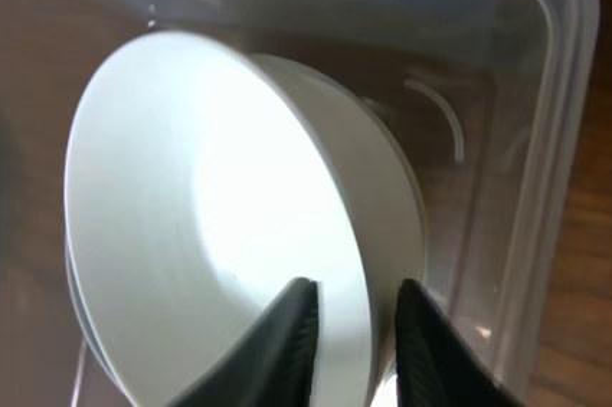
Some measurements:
Lateral offset direction of the white bowl @ (226, 197) relative to the TCP: left or right? Tell me briefly.
Answer: Should be left.
